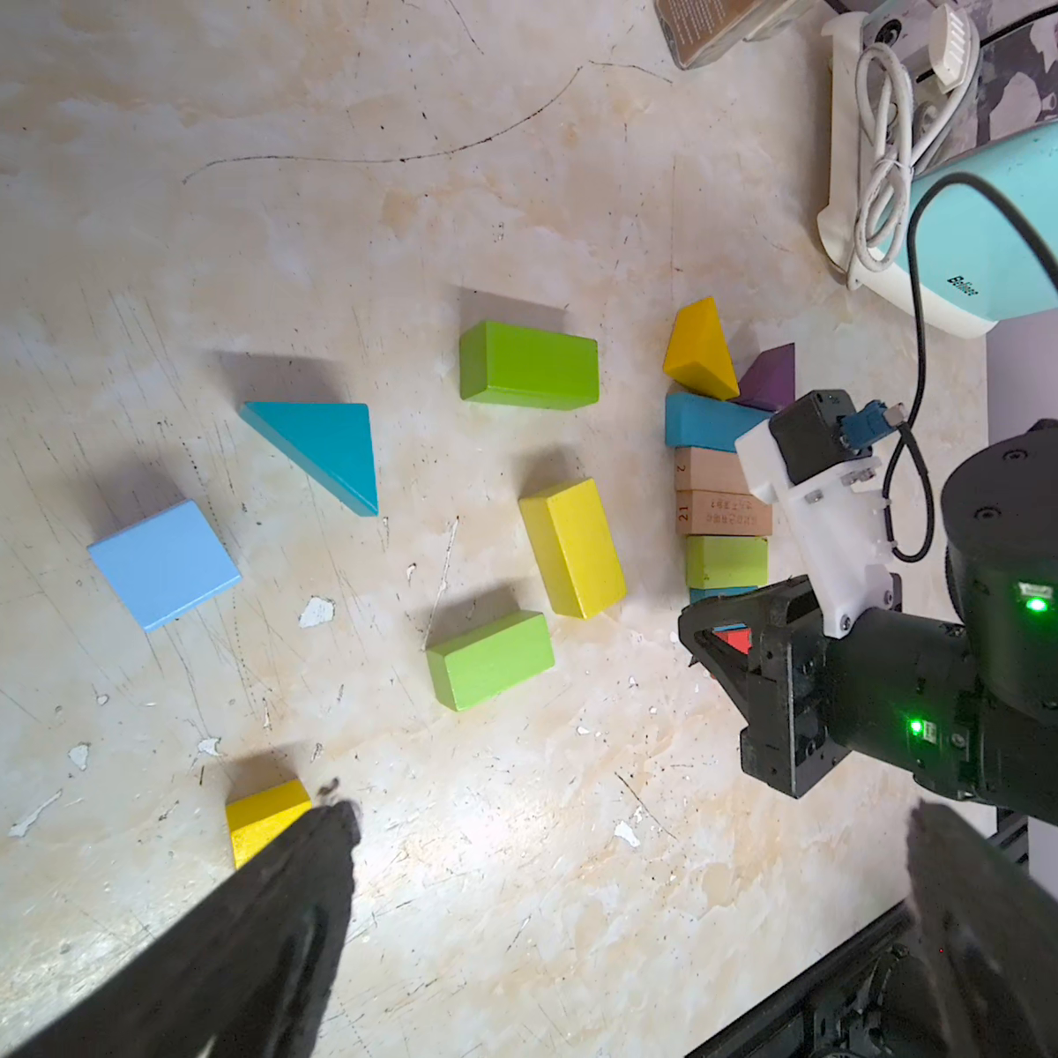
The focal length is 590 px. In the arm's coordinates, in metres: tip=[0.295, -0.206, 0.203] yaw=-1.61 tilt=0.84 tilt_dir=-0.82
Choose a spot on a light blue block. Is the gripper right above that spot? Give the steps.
Light blue block: pixel (704, 424)
Going straight down, the gripper lands at: (336, 672)
Gap right in the image ~ 0.198 m
Gap up in the image ~ 0.121 m
Image right, in the arm's axes = (cos(yaw), sin(yaw)) = (cos(-1.61), sin(-1.61)) = (-0.039, -0.999)
Image up, in the arm's axes = (-sin(yaw), cos(yaw)) = (0.999, -0.039)
Move = gap right * image right + gap up * image up = 0.198 * (-0.039, -0.999) + 0.121 * (0.999, -0.039) = (0.113, -0.203) m
Target = tip + move = (0.295, -0.206) + (0.113, -0.203) = (0.408, -0.409) m
Length of the move = sqrt(0.113**2 + (-0.203)**2) = 0.232 m
Lined up (within 0.02 m)? 0.232 >= 0.02, so no
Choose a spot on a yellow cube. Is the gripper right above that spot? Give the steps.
Yellow cube: pixel (563, 516)
Going straight down, the gripper lands at: (336, 672)
Gap right in the image ~ 0.090 m
Gap up in the image ~ 0.064 m
Image right, in the arm's axes = (cos(yaw), sin(yaw)) = (cos(-1.61), sin(-1.61)) = (-0.039, -0.999)
Image up, in the arm's axes = (-sin(yaw), cos(yaw)) = (0.999, -0.039)
Move = gap right * image right + gap up * image up = 0.090 * (-0.039, -0.999) + 0.064 * (0.999, -0.039) = (0.060, -0.092) m
Target = tip + move = (0.295, -0.206) + (0.060, -0.092) = (0.355, -0.298) m
Length of the move = sqrt(0.060**2 + (-0.092)**2) = 0.110 m
Lined up (within 0.02 m)? 0.110 >= 0.02, so no
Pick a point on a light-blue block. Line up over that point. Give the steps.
Light-blue block: pixel (164, 563)
Going straight down, the gripper lands at: (336, 672)
Gap right in the image ~ -0.060 m
Gap up in the image ~ 0.043 m
Image right, in the arm's axes = (cos(yaw), sin(yaw)) = (cos(-1.61), sin(-1.61)) = (-0.039, -0.999)
Image up, in the arm's axes = (-sin(yaw), cos(yaw)) = (0.999, -0.039)
Move = gap right * image right + gap up * image up = -0.060 * (-0.039, -0.999) + 0.043 * (0.999, -0.039) = (0.045, 0.058) m
Target = tip + move = (0.295, -0.206) + (0.045, 0.058) = (0.340, -0.148) m
Length of the move = sqrt(0.045**2 + 0.058**2) = 0.073 m
Lined up to begin with (within 0.02 m)? 0.073 >= 0.02, so no
